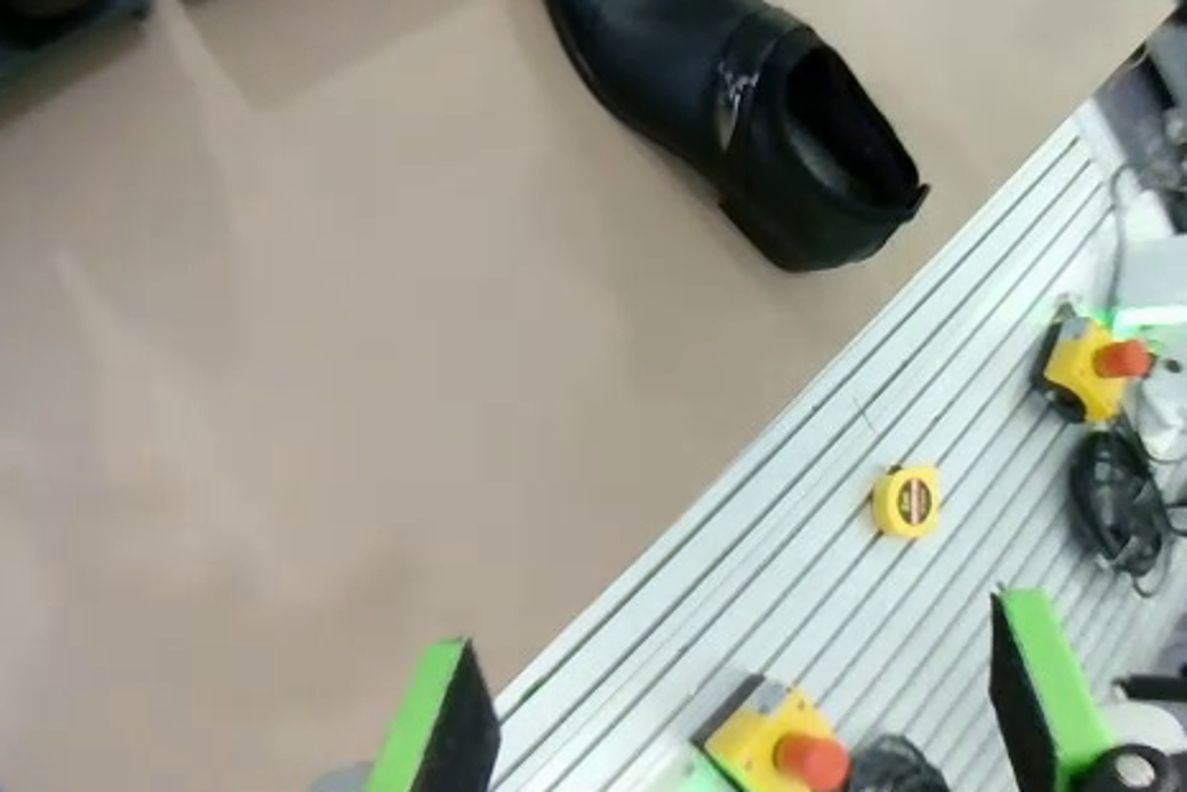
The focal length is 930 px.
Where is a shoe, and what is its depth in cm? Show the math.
Position in the image: (680, 52)
Opposite edges: (651, 138), (771, 9)
Apparent size = sqrt((771 - 651)^2 + (138 - 9)^2) = 176 px
Physical size ≈ 9.5 cm
Distance = focal length * physical size / apparent size = 930 * 9.5 / 176 = 50.2 cm
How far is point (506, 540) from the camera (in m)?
0.443
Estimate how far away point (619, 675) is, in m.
0.618
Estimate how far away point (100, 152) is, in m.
0.349
